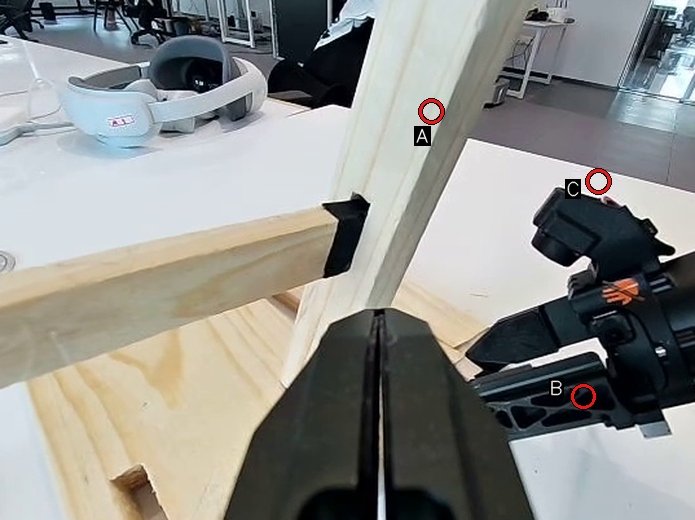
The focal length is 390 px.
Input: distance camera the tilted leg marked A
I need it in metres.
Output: 0.116 m
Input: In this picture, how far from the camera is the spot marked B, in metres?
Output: 0.144 m
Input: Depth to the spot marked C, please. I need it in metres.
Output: 0.538 m
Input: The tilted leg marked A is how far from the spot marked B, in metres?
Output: 0.121 m
